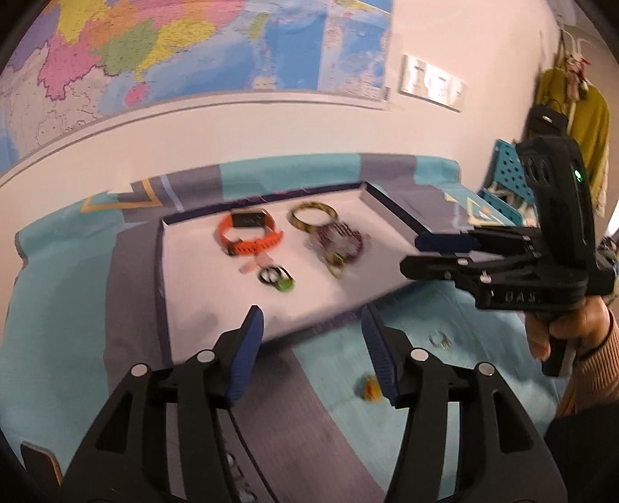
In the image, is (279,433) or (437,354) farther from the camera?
(437,354)

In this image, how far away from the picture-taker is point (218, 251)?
9.67 inches

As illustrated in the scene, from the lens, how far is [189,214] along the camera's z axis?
0.26 m

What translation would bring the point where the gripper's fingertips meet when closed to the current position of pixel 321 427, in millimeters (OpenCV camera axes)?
(7, 88, 0)

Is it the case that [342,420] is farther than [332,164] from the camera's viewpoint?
No

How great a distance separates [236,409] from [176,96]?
0.36 m

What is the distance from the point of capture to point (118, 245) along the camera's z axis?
0.23 metres

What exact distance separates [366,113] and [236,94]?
0.24m

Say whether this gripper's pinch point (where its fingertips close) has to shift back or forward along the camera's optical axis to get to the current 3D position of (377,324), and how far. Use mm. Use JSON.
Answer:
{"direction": "back", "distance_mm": 33}

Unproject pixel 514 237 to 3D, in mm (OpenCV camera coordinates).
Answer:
(170, -10, 146)

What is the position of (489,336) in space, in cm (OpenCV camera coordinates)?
(19.1, 9.3, 19.0)

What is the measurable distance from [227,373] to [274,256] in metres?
0.19

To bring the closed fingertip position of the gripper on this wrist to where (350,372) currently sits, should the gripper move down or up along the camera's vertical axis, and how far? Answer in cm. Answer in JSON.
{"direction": "down", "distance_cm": 6.0}

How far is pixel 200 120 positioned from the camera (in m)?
0.28

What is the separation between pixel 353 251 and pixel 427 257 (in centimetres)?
11.1

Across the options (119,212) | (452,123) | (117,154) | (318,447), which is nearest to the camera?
(318,447)

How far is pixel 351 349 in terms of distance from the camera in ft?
0.59

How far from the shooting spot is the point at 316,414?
138 mm

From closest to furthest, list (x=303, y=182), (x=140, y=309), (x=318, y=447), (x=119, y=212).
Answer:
(x=318, y=447) → (x=140, y=309) → (x=119, y=212) → (x=303, y=182)

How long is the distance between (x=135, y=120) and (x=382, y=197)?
0.38 m

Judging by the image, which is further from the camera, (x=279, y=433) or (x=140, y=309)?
(x=140, y=309)

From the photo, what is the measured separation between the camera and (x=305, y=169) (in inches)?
15.03

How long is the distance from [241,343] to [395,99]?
1.604 feet

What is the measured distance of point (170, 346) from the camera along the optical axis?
0.457 ft

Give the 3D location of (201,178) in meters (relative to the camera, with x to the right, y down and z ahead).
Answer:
(-0.162, -0.104, 0.312)

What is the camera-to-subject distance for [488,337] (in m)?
0.19

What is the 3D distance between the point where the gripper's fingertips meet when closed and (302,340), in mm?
57
